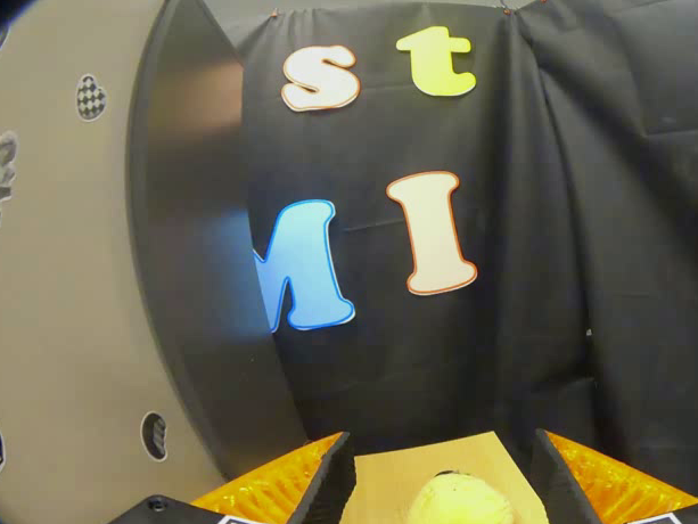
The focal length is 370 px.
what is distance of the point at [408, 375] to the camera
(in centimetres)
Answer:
around 80.2 centimetres
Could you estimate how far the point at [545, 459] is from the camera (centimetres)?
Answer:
around 9.8 centimetres
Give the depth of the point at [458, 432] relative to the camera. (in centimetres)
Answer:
around 82.2 centimetres
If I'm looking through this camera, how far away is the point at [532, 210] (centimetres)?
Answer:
around 77.1 centimetres
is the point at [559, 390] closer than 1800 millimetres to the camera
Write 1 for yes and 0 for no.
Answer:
1
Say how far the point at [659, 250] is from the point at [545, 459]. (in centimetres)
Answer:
around 68.9 centimetres
